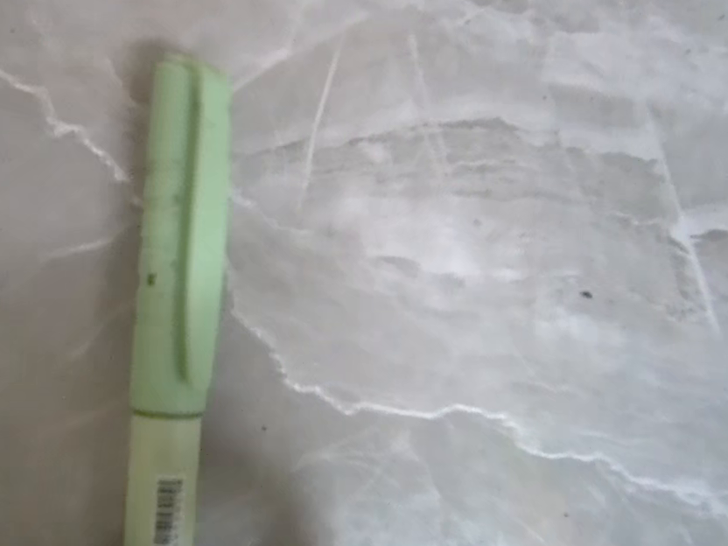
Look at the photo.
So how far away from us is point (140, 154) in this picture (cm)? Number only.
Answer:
10.3
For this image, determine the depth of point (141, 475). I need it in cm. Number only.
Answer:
9.8
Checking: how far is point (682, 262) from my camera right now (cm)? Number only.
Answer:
15.2
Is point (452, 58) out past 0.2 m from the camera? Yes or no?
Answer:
No
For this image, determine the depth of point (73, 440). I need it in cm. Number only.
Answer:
9.3
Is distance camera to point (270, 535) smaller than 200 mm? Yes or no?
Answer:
Yes
